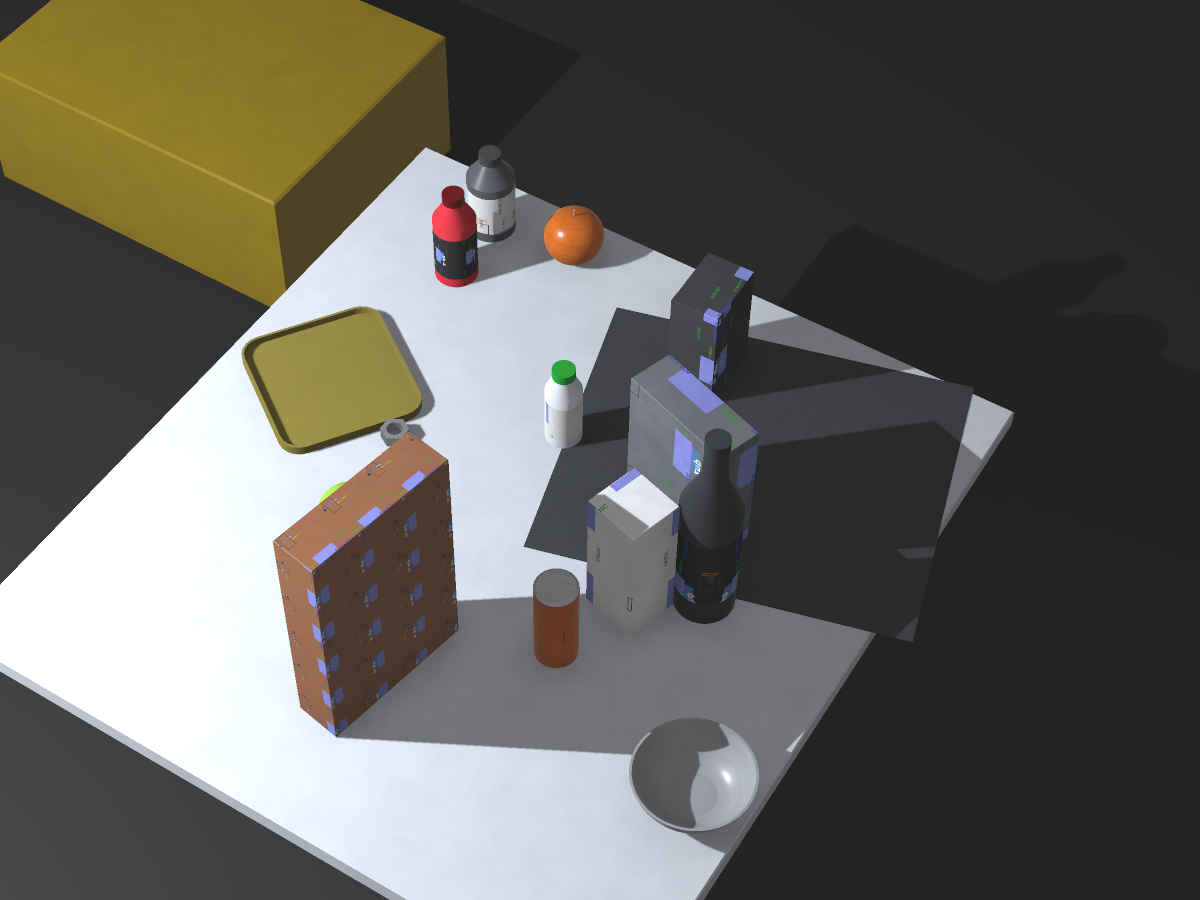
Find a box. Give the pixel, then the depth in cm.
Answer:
[369,582], 235.8 cm

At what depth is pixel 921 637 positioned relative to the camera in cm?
333.9

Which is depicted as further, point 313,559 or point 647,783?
point 647,783

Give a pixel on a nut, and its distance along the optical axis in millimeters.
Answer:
[391,427], 2779 millimeters

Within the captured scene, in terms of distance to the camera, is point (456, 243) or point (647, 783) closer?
point (647, 783)

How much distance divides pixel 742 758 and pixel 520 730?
25.8 cm

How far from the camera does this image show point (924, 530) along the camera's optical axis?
8.857 feet

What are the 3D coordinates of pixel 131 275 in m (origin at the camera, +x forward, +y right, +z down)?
(3.785, -0.809, -0.301)

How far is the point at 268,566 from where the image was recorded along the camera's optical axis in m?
2.649

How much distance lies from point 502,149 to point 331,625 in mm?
1813

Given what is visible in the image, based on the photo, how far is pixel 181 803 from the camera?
10.293ft

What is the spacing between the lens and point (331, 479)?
8.972 feet

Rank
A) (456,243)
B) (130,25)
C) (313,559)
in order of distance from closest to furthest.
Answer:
(313,559), (456,243), (130,25)

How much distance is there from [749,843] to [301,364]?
93.7cm

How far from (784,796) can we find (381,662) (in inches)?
34.95

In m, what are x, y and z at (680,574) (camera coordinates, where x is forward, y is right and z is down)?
(2.558, 0.094, 0.145)

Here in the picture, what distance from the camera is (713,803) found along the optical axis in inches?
96.46

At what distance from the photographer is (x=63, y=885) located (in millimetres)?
3053

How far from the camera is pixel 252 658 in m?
2.566
